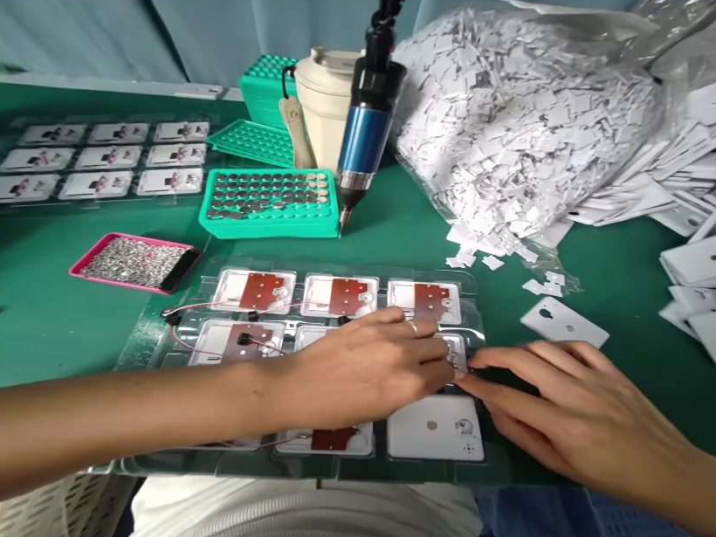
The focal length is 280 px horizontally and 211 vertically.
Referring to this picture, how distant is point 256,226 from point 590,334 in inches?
13.84

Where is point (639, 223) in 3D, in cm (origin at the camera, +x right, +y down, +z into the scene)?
(37.2, -8.0, 37.2)

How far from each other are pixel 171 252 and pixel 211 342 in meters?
0.130

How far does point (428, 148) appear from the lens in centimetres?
30.2

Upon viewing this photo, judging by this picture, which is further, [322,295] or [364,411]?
[322,295]

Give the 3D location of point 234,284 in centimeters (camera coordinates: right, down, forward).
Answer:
(-11.8, 2.0, 26.0)

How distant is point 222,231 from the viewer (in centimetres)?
26.9

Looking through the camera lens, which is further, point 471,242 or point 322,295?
point 471,242

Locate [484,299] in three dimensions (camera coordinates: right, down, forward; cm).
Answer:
(12.9, 4.2, 28.7)

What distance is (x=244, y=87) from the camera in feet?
1.121

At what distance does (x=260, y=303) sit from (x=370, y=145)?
19.6 cm

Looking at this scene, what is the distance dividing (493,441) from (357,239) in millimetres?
259

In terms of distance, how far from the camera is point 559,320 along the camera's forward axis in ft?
0.911

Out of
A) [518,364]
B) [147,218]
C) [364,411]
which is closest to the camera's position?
[364,411]

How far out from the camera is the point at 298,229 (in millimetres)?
278

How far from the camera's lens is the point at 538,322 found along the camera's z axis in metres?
0.277

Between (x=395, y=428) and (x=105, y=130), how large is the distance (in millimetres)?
571

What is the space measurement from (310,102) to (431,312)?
0.946 ft

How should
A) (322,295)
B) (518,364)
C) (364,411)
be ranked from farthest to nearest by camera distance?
(322,295) > (518,364) > (364,411)

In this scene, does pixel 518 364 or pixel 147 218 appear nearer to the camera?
pixel 518 364

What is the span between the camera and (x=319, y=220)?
0.277 meters

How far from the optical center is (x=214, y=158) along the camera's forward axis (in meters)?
0.352

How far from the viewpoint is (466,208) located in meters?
0.306
